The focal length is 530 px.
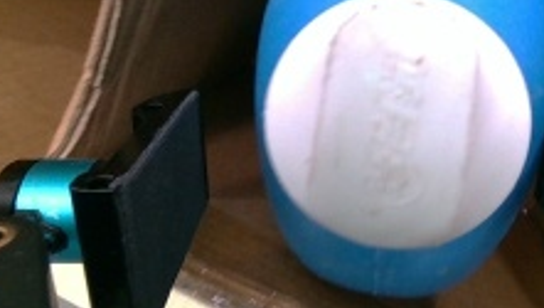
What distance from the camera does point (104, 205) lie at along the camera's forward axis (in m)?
0.07

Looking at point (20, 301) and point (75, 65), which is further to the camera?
point (75, 65)

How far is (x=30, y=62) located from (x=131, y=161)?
0.352ft

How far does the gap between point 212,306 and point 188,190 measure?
2.8cm

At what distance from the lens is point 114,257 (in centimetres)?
7.5

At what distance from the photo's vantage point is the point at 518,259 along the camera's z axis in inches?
7.47

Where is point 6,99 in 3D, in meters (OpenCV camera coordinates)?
(-0.068, -0.014, 0.143)

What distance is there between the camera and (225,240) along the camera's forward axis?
112mm

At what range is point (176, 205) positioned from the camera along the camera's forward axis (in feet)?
0.29

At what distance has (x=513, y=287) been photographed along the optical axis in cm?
16.9

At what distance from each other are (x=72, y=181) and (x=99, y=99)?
3.4cm

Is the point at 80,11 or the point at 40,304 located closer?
the point at 40,304

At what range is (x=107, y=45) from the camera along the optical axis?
0.10m

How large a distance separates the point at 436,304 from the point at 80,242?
0.325ft

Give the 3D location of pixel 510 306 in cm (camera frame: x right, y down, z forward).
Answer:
(7.2, 4.6, 15.8)

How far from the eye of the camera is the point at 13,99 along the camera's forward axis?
14.5cm
